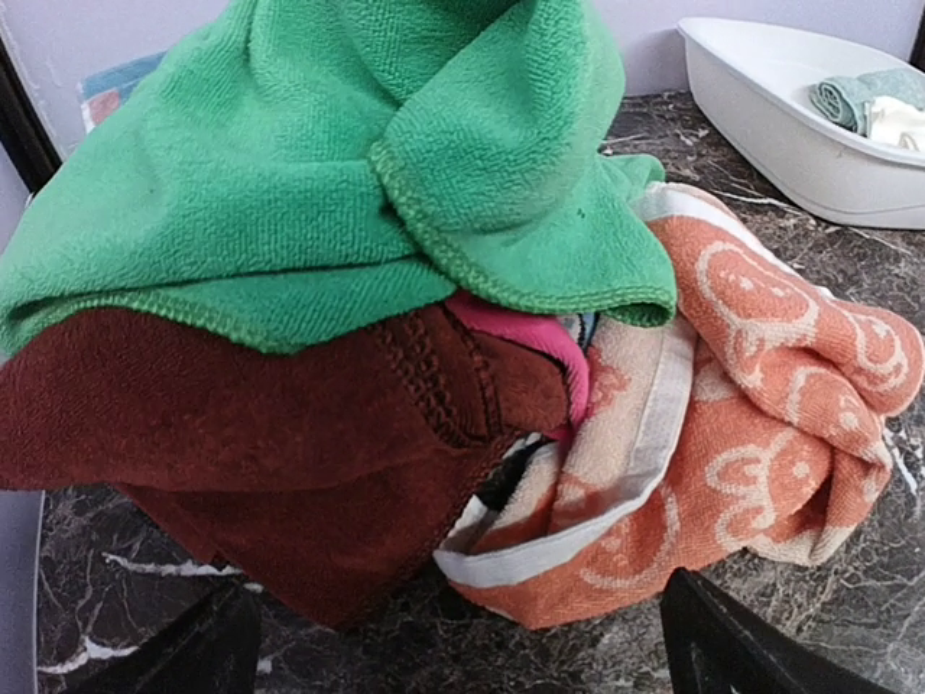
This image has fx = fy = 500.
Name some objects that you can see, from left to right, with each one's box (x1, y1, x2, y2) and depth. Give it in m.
- green towel: [0, 0, 676, 353], 0.092 m
- dark brown towel: [0, 307, 568, 626], 0.128 m
- orange patterned towel: [435, 185, 925, 629], 0.159 m
- pink cloth: [445, 292, 590, 428], 0.159 m
- white plastic basin: [679, 17, 925, 230], 0.257 m

